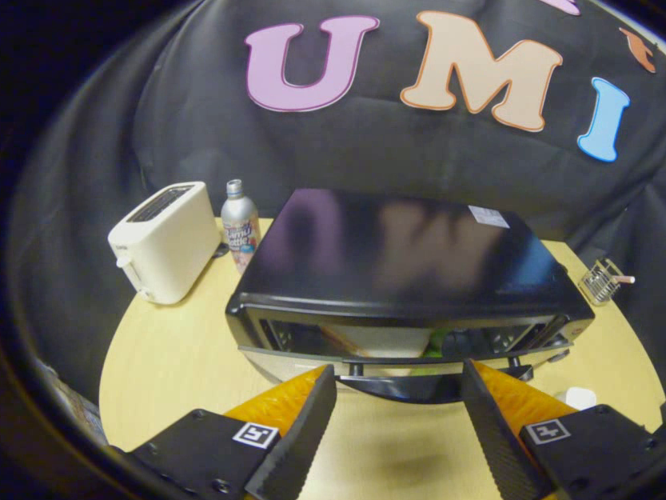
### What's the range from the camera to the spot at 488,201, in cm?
The spot at 488,201 sits about 55.5 cm away.

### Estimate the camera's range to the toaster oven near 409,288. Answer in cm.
The depth is 17.9 cm.

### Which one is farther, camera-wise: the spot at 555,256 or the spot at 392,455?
The spot at 555,256, it's more distant.

